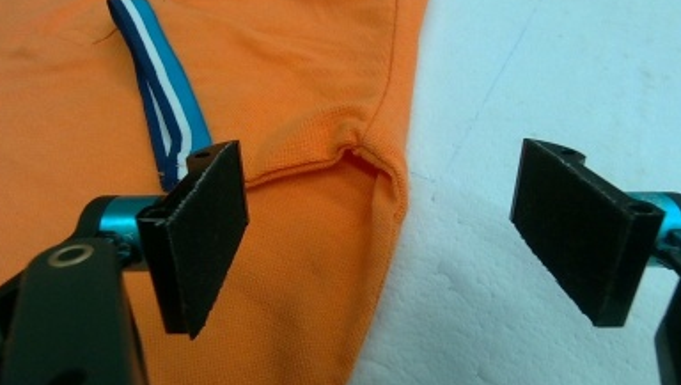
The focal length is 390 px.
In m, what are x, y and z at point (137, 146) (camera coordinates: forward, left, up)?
(0.159, 0.083, 0.019)

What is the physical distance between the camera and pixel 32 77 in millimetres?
189

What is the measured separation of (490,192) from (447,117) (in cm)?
4.2

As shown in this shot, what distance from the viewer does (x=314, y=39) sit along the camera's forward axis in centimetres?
19.4

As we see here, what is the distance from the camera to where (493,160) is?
0.151 metres

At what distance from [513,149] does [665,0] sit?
0.168 m

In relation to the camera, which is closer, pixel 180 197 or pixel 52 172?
pixel 180 197

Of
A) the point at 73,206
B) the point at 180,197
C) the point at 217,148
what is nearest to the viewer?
the point at 180,197

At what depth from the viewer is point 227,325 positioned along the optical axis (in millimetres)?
114

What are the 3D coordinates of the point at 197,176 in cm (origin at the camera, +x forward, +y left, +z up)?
(8.4, 3.1, 0.3)

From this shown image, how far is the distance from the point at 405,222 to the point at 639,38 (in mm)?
176

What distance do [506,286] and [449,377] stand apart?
0.111 ft

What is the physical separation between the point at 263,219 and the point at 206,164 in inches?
1.87

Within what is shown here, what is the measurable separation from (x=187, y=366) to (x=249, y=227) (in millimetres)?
45

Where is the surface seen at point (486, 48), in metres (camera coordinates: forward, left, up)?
(0.196, -0.076, 0.075)

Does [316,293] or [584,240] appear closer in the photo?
[584,240]

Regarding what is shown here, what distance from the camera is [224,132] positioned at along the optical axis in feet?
0.523

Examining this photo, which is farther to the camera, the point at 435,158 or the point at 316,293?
the point at 435,158

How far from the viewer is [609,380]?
10.3cm

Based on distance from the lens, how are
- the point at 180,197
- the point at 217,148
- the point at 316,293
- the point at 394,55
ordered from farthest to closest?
the point at 394,55 → the point at 316,293 → the point at 217,148 → the point at 180,197

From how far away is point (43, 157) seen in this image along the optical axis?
15.8 cm

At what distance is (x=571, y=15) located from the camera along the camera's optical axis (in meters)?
0.214

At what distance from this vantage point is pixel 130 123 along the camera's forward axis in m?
0.167
